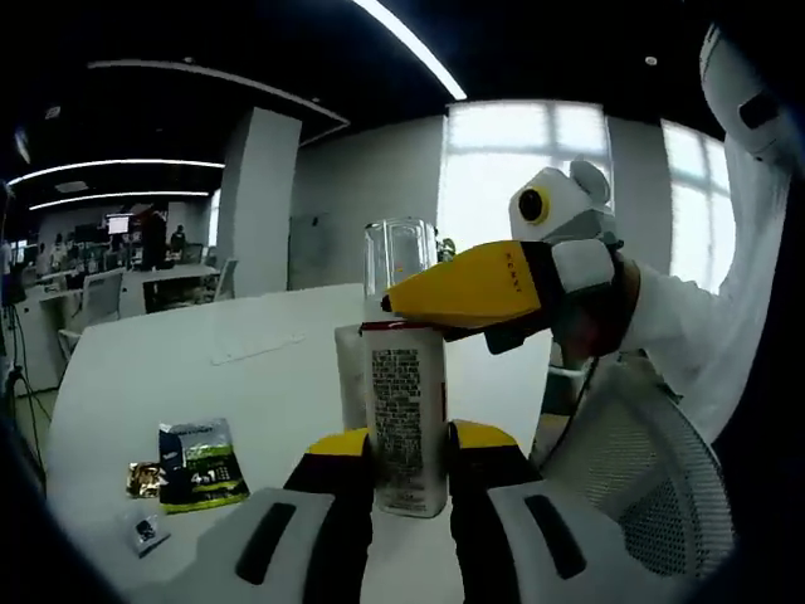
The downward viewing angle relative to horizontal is 12 degrees.
